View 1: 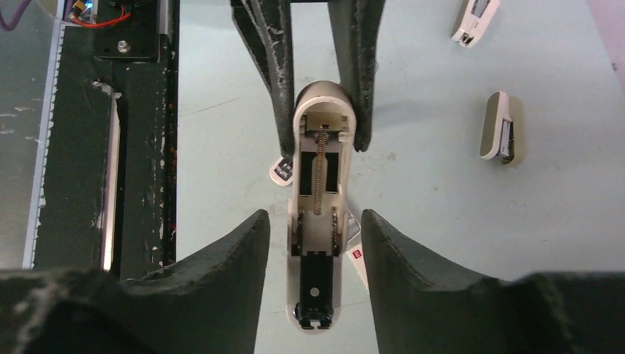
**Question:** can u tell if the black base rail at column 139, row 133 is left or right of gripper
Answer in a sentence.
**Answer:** To reach the black base rail at column 139, row 133, the hand has to go left.

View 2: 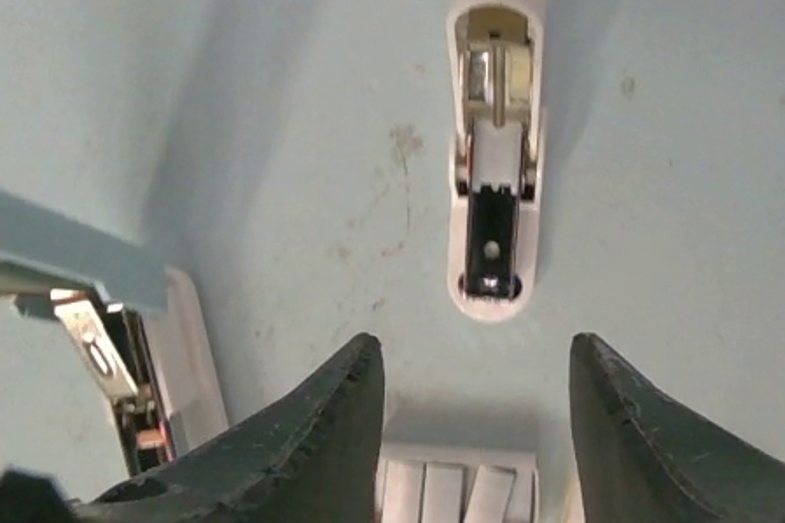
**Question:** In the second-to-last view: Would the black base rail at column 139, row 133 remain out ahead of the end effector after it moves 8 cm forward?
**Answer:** Yes

